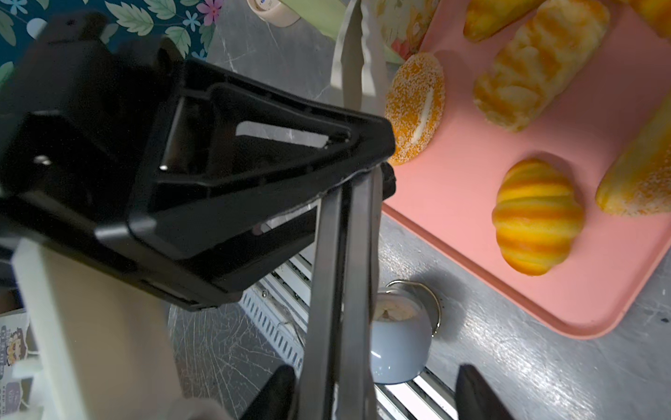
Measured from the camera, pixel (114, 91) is 10.1 centimetres away.
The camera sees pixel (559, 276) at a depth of 25.6 centimetres.
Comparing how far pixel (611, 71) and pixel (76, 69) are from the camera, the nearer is pixel (76, 69).
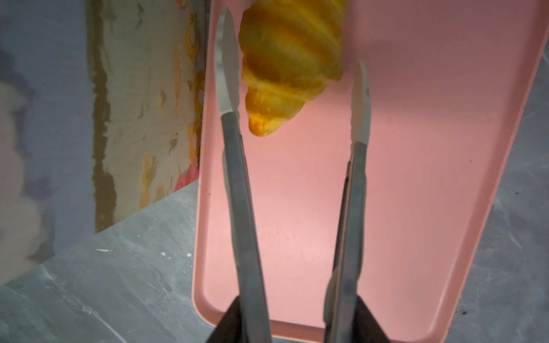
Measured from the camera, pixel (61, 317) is 28.5 centimetres away.
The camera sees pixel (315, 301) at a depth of 24.4 centimetres.
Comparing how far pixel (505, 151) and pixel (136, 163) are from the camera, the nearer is pixel (136, 163).
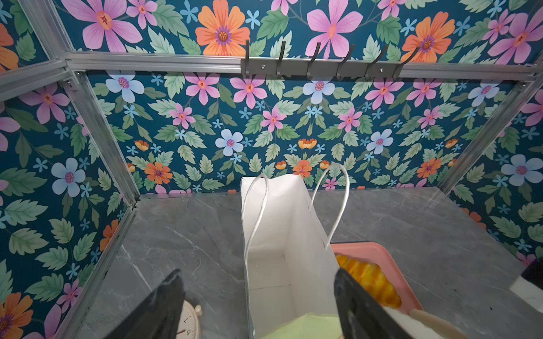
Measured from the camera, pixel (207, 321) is 39.8 centimetres away.
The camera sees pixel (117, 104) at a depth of 50.2 centimetres.
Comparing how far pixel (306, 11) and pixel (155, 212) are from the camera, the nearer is pixel (306, 11).
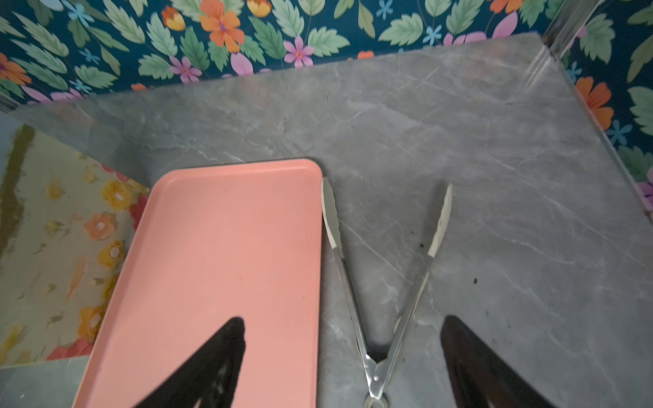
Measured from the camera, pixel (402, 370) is 23.3 centimetres away.
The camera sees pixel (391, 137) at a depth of 35.1 centimetres.
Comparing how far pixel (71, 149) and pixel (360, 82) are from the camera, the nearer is pixel (71, 149).
